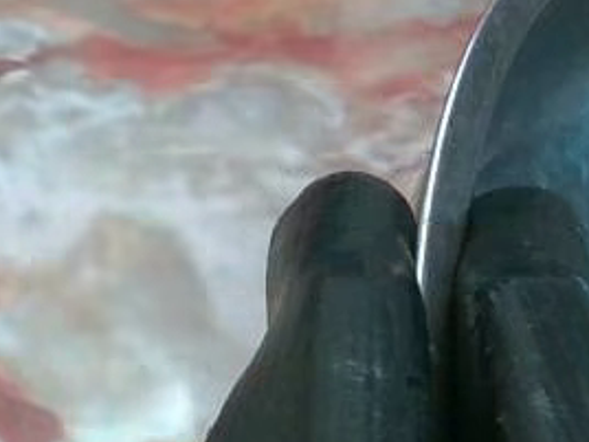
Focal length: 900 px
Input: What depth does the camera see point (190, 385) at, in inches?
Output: 9
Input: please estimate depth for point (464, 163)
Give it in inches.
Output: 4
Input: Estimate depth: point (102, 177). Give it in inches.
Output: 12
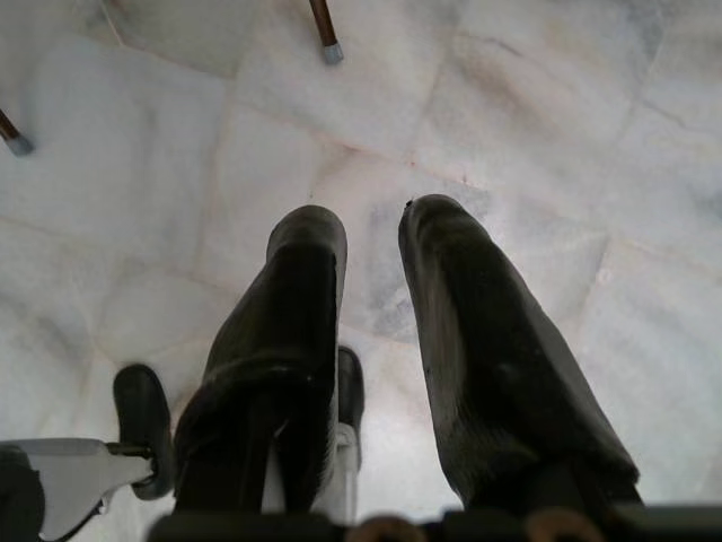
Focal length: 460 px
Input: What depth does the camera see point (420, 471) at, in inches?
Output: 26
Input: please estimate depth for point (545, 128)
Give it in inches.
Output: 26
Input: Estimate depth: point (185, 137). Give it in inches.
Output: 26
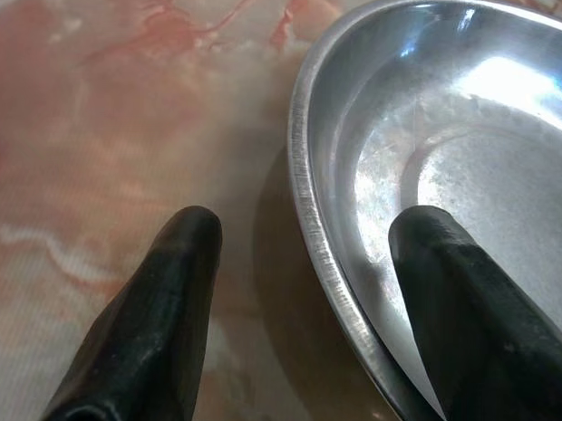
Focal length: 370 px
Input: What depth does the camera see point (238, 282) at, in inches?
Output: 4
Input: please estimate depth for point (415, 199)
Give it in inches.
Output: 5
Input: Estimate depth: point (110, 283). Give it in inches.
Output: 4
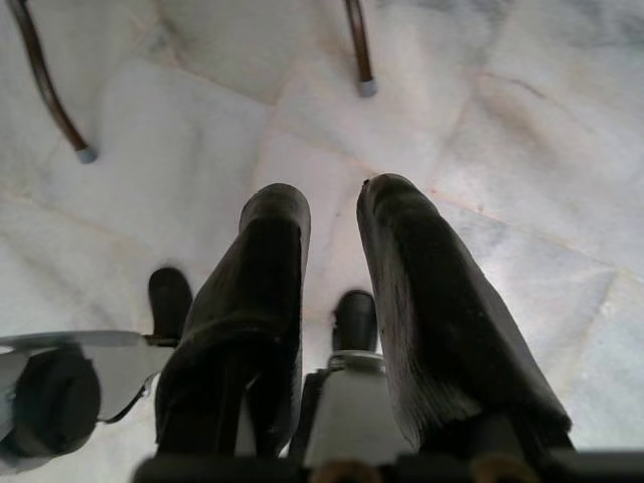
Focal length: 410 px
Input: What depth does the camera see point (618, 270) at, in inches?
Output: 25
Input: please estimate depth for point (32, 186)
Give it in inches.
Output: 27
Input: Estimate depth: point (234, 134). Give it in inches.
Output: 26
